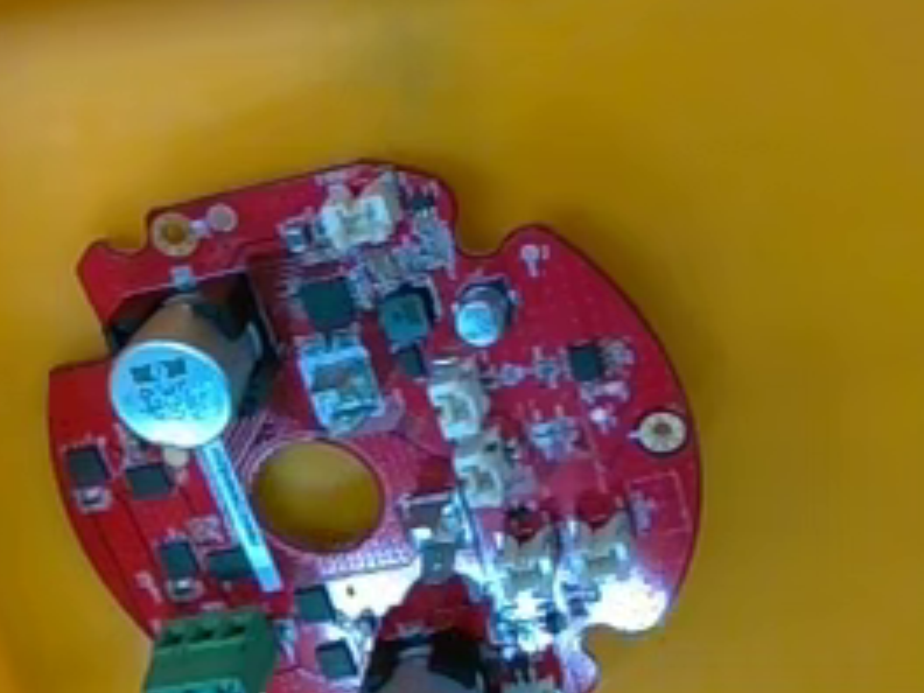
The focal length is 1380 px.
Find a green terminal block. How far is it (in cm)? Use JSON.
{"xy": [215, 663], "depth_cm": 19.6}
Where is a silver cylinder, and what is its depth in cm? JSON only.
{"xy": [180, 372], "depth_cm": 16.8}
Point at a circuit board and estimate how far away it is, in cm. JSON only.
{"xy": [523, 453], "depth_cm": 18.9}
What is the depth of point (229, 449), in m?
0.191
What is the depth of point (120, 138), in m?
0.179
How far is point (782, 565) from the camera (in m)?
0.218
